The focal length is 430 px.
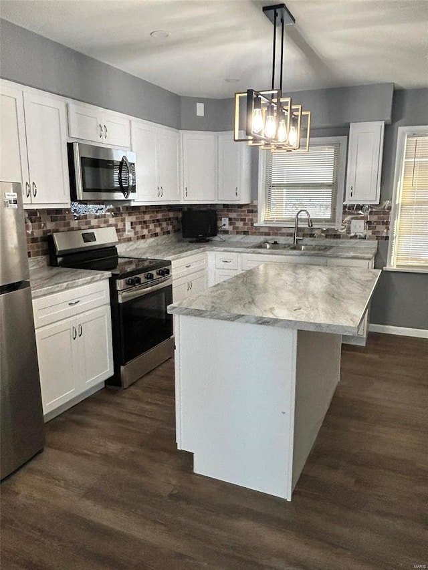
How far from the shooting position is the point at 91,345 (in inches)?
122

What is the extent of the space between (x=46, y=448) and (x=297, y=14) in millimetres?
2905

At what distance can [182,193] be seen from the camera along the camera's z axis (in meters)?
4.66

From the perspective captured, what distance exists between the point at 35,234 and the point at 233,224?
2501 mm

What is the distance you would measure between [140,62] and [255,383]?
8.83 feet

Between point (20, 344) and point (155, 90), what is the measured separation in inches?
113

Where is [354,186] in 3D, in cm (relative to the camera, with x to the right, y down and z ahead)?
(140, -99, 436)

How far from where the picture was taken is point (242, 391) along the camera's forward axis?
2166mm

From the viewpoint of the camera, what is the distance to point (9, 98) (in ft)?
8.75

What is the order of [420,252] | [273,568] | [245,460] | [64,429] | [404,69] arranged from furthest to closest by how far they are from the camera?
[420,252], [404,69], [64,429], [245,460], [273,568]

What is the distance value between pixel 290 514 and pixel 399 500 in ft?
1.84

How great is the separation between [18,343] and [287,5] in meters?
2.32

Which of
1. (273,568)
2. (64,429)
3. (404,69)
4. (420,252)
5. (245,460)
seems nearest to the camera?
(273,568)

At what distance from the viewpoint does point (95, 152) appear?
10.9 ft

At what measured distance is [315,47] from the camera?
9.87 ft

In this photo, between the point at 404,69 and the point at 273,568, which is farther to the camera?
the point at 404,69

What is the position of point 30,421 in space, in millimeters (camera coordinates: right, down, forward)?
(-1019, 761, 2414)

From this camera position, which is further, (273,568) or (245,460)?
(245,460)

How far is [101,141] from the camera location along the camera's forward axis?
11.4 feet

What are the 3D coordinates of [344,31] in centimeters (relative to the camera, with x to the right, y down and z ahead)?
(81, -157, 269)

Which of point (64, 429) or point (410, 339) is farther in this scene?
point (410, 339)

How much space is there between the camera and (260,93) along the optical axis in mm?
2180

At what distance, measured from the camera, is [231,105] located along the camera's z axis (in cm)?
468
